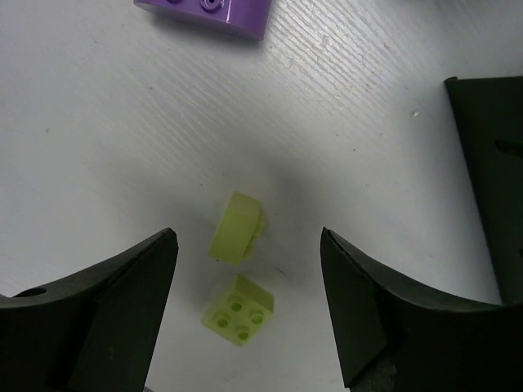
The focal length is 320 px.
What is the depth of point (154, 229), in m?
0.213
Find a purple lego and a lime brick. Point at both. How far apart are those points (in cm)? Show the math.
Purple lego: at (242, 18), depth ≈ 13.7 cm
Lime brick: at (243, 308), depth ≈ 20.7 cm
Offset across the image ≈ 14.9 cm
Depth offset = 20.7 − 13.7 = 7.0 cm
Total distance = √(offset across the image² + depth offset²) = √(14.9² + 7.0²) = 16.5 cm
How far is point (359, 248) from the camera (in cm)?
21.0
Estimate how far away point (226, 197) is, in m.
0.203
